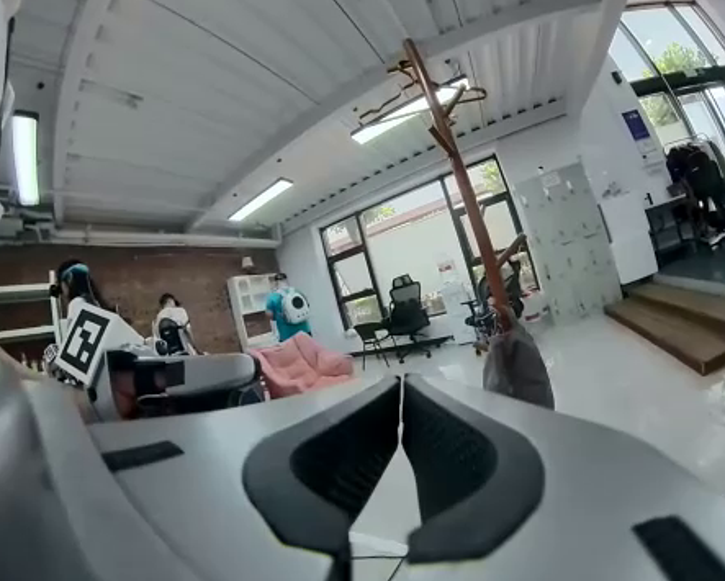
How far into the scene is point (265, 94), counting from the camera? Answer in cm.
Roughly 175.6 centimetres.
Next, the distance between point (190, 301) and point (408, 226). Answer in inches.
Roughly 153.2 inches in a straight line.
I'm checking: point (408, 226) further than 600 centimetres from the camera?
no
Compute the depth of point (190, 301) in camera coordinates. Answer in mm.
Its depth is about 3875 millimetres.
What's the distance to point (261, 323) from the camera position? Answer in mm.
I'd say 4602 millimetres.
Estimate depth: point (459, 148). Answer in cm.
That's 311.4 centimetres.
